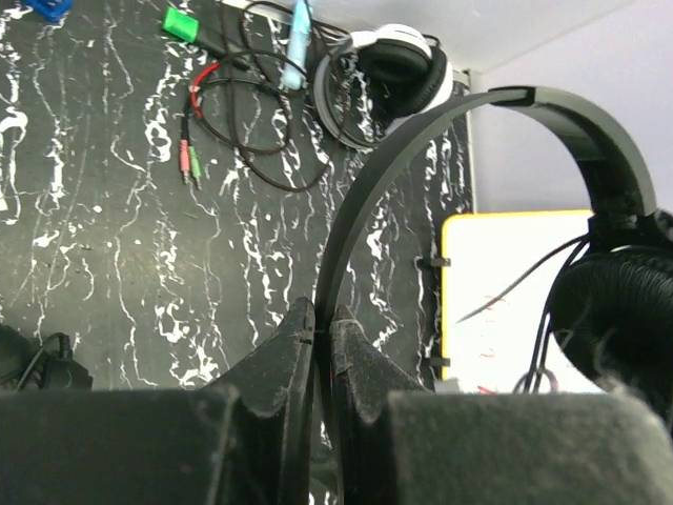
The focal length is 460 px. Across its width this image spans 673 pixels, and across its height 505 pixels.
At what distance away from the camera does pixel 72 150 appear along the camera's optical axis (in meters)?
0.427

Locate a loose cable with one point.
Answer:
(240,126)

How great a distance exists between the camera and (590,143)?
0.157m

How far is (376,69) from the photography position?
2.141 feet

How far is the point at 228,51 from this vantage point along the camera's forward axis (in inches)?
20.55

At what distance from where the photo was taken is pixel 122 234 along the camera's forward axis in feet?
1.473

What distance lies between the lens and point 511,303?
672 millimetres

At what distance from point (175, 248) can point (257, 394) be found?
43.5cm

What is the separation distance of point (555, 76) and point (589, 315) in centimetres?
69.2

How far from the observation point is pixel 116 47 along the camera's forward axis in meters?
0.460

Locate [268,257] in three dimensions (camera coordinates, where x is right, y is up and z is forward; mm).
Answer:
(-82, -6, 548)

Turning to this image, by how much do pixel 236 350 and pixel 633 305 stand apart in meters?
0.423

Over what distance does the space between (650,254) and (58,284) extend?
1.461 feet

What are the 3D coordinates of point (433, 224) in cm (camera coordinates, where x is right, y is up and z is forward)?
(15.6, 4.5, 73.7)

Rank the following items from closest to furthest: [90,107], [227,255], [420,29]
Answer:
[90,107] → [227,255] → [420,29]

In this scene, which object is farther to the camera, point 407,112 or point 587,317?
point 407,112

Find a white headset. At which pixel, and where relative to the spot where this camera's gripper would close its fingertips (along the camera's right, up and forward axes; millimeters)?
[398,68], offset (91, 276, 491)

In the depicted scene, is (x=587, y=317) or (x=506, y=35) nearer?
(x=587, y=317)

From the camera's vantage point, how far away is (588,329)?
7.10 inches
